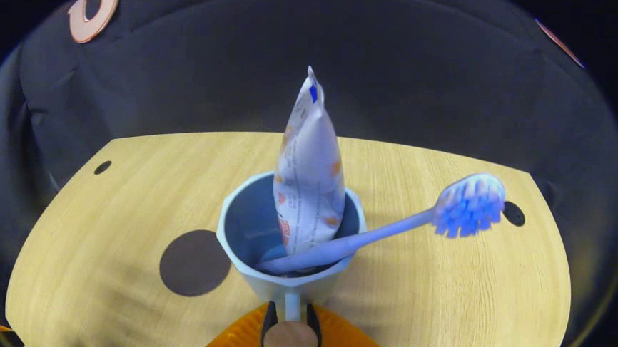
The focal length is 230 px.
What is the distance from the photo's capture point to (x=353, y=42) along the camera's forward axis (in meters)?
0.26

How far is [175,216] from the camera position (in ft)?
0.84

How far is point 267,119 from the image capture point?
0.39m

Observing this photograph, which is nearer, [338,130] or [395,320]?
[395,320]

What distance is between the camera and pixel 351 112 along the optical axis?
0.35 metres

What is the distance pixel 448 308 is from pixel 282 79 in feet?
1.28

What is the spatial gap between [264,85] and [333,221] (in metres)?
0.30

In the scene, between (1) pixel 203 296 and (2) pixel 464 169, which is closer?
(1) pixel 203 296

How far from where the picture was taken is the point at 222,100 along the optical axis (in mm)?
367

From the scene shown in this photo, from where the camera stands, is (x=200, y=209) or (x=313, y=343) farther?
(x=200, y=209)

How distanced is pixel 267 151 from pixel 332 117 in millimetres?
123

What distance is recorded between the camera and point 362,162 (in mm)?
319

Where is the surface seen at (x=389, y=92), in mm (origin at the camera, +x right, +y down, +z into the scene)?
(122, -141, 310)

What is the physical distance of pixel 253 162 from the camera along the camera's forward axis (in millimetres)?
330

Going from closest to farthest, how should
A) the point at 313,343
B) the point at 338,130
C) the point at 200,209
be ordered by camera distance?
the point at 313,343 → the point at 200,209 → the point at 338,130

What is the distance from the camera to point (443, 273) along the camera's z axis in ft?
0.60

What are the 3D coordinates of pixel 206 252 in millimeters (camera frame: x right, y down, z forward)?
(-110, 95, 214)

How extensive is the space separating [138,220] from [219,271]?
0.545 feet

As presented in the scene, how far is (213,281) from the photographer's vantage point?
0.19 meters

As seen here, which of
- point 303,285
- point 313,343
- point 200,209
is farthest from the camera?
point 200,209

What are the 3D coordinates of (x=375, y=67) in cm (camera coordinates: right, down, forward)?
(9.5, -17.4, 28.4)

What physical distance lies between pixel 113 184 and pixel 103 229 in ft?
0.41
